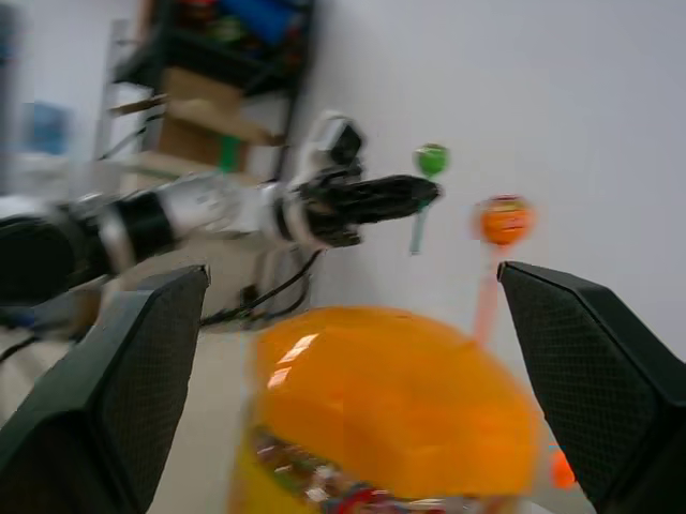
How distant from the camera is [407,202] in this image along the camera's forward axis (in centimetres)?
34.4

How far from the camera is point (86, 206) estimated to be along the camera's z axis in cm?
32.1

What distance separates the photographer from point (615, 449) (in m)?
0.063

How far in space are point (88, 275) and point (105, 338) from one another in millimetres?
287

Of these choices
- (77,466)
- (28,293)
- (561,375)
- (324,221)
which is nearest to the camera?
(77,466)

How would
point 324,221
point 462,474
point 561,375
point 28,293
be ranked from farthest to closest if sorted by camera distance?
point 324,221, point 28,293, point 462,474, point 561,375

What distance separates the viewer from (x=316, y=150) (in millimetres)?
383

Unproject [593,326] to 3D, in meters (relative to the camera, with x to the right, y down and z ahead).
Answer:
(0.041, 0.011, 0.068)

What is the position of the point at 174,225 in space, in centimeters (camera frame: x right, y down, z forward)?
(-13.8, -2.6, 35.5)

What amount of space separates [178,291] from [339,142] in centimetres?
31.8

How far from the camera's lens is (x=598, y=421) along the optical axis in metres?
0.067

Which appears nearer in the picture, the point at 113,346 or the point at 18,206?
the point at 113,346

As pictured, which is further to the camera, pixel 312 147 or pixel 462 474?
pixel 312 147

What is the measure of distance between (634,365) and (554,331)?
0.018 meters

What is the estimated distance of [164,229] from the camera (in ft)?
1.147

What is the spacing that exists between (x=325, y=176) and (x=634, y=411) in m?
0.333

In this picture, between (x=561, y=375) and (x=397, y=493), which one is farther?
(x=397, y=493)

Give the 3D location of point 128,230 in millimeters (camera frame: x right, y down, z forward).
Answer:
(-164, -20, 328)

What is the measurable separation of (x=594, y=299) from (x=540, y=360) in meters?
0.018

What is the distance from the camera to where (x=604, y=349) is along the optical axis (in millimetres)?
66

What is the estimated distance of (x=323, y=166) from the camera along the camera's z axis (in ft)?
1.247

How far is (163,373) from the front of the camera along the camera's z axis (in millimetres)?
74

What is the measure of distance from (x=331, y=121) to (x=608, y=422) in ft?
1.171
